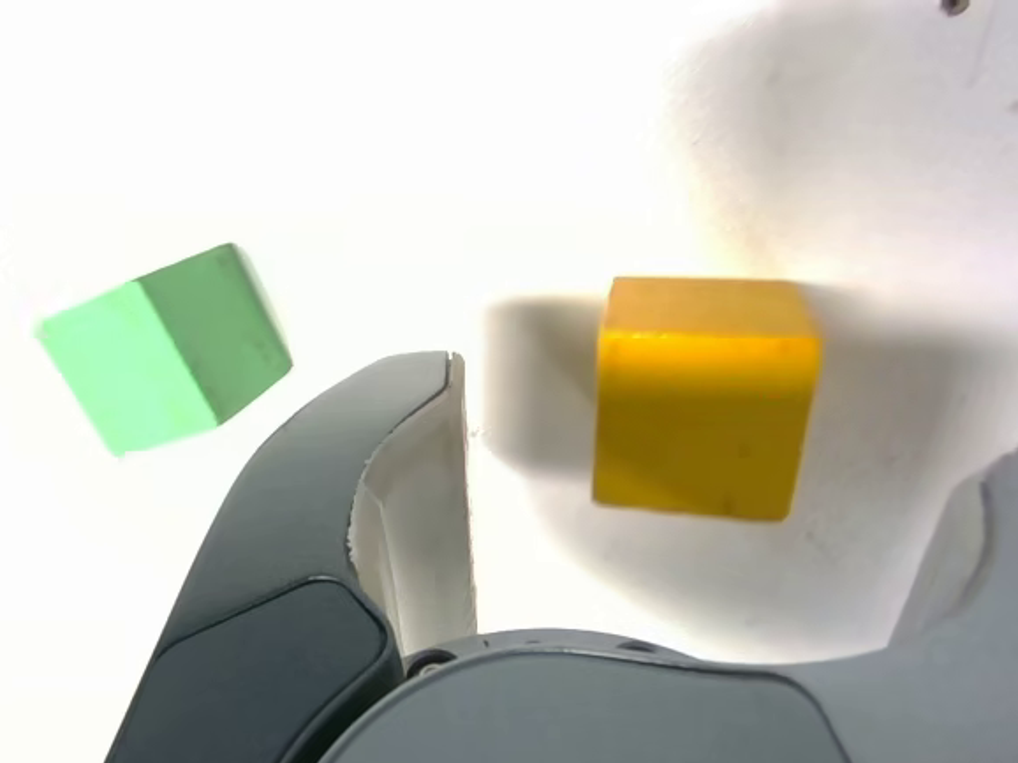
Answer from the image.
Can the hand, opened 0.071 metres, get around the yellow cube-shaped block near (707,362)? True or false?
true
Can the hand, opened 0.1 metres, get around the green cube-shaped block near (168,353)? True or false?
true
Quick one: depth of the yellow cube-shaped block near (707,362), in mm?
roughly 131 millimetres
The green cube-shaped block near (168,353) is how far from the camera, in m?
roughly 0.166 metres
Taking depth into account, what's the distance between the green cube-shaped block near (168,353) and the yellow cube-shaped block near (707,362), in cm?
roughly 12.3 centimetres
